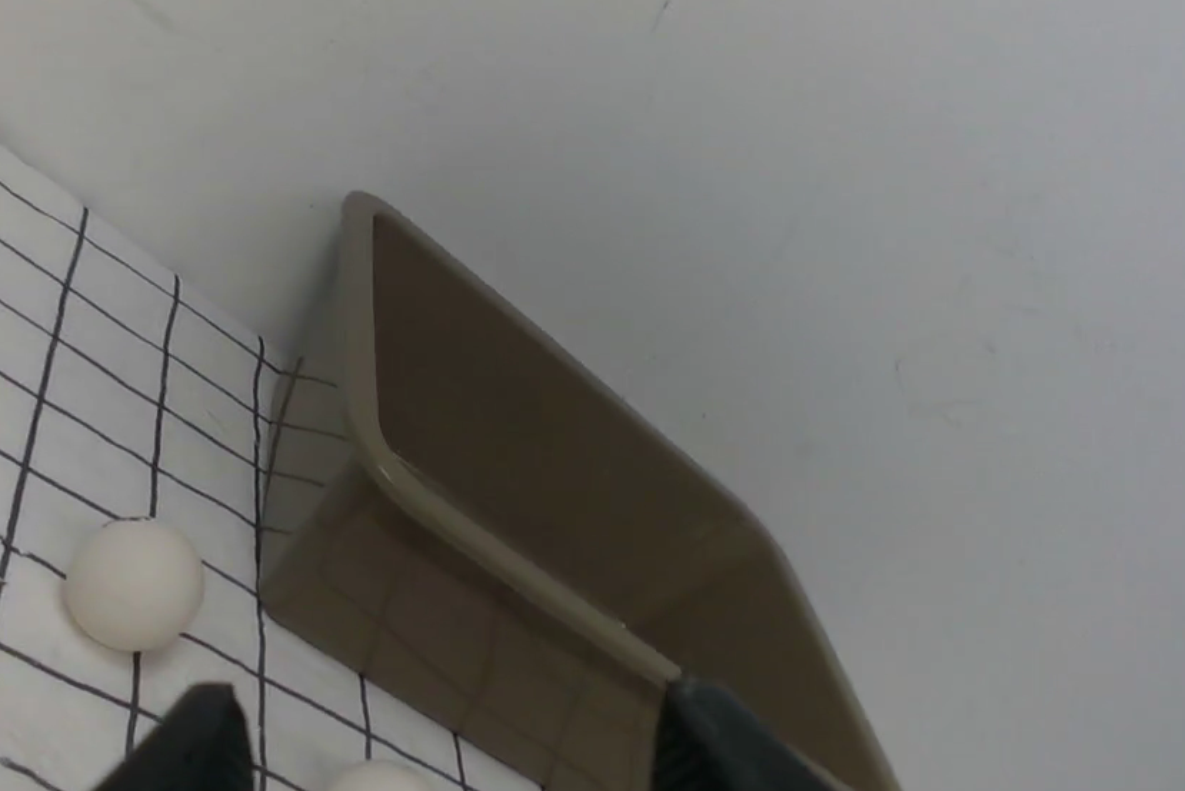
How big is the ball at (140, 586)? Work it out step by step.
Actual size ≈ 3.9 cm
Edge pixels: (63, 586), (202, 586)
Size in the image = 202 − 63 = 139 px
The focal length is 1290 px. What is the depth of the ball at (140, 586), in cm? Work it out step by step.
Distance = focal length × actual size ÷ size in the image = 1290 × 3.9 ÷ 139 = 36.2 cm
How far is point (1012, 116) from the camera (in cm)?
56.9
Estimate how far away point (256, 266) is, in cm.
58.7
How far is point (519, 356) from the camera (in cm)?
59.9
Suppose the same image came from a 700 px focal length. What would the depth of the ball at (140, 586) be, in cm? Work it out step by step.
Distance = focal length × actual size ÷ size in the image = 700 × 3.9 ÷ 139 = 19.6 cm
